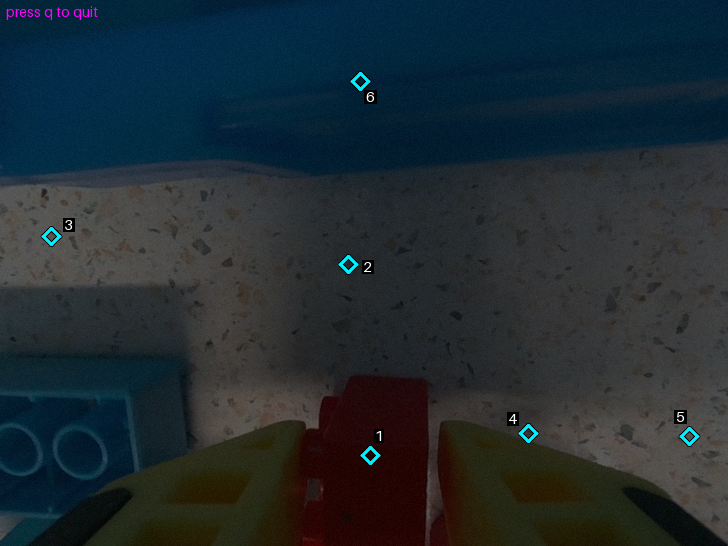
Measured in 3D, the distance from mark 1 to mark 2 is 44 millimeters.
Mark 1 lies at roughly 81 millimeters from the camera.
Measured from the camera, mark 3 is 116 millimeters away.
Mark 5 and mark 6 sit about 110 millimeters from each other.
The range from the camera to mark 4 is 107 millimeters.
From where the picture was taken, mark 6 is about 47 millimeters away.
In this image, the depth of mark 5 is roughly 103 millimeters.
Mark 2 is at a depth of 107 millimeters.
